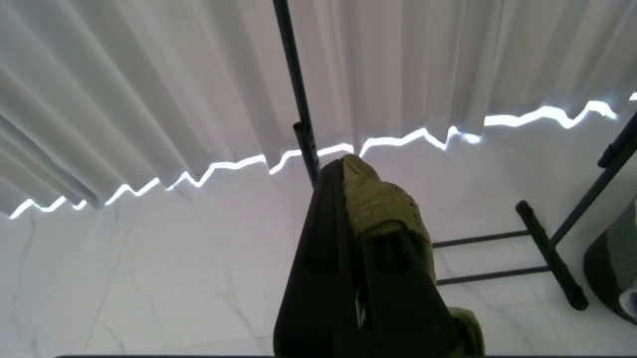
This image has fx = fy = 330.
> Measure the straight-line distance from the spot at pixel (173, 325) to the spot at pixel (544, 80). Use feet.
5.9 ft
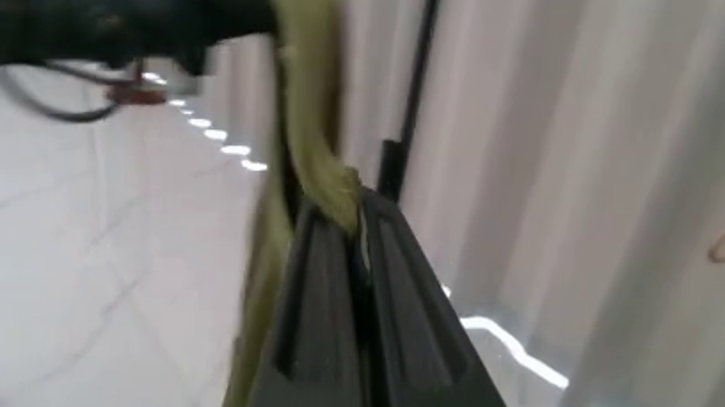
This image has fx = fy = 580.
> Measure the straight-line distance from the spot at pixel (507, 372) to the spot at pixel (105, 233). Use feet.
4.4 ft
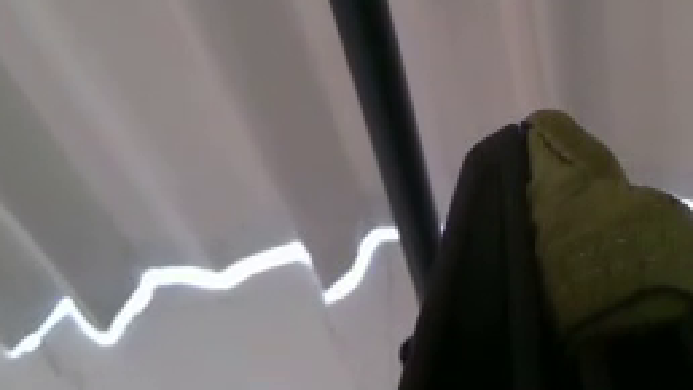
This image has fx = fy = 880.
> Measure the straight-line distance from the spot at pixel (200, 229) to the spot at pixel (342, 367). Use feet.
1.1 ft
